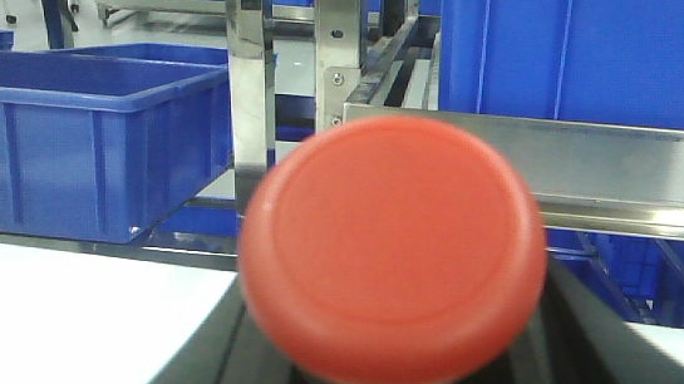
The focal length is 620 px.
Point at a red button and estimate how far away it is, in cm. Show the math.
Pixel: (394, 256)
Edges: (240, 254), (545, 254)
Size in pixels = 545 - 240 = 305 px
Real size ≈ 3.9 cm
Depth = focal length × real size / size in pixels = 620 × 3.9 / 305 = 7.9 cm
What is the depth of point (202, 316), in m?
0.55
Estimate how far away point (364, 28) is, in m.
0.66
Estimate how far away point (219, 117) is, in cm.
93.8
